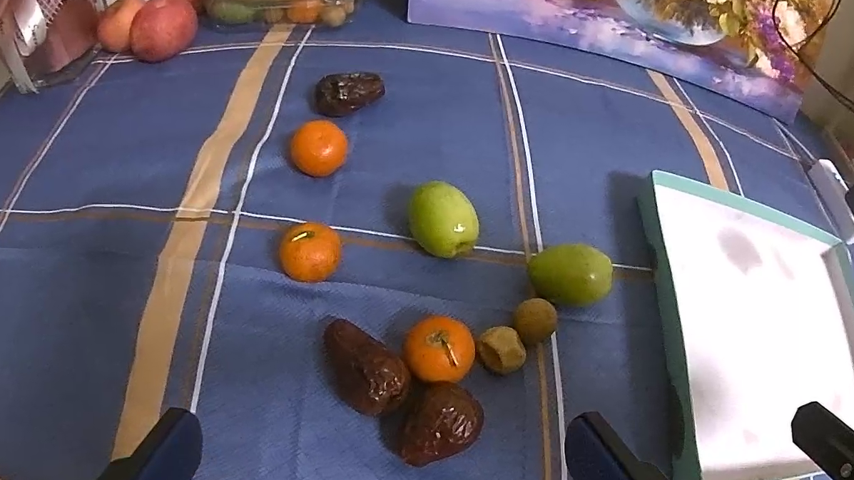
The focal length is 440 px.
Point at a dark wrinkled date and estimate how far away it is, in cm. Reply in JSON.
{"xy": [439, 424], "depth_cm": 19.0}
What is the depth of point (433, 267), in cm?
25.9
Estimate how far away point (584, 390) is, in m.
0.223
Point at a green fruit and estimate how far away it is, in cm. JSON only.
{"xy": [571, 274], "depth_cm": 23.0}
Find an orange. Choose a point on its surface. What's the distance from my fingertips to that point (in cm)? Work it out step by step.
Where the fingertips would meet: at (377, 395), depth ≈ 13.1 cm
Orange: at (439, 349), depth ≈ 20.7 cm
Ahead = object depth - fingertip depth = 20.7 - 13.1 = 7.6 cm
Right of the fingertips ≈ 2.9 cm
Down from the fingertips ≈ -0.3 cm
Distance = sqrt(ahead^2 + right^2 + down^2) = sqrt(7.6^2 + 2.9^2 + (-0.3)^2) = 8.1 cm
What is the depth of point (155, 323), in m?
0.235
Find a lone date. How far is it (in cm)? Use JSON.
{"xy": [349, 92], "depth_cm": 31.0}
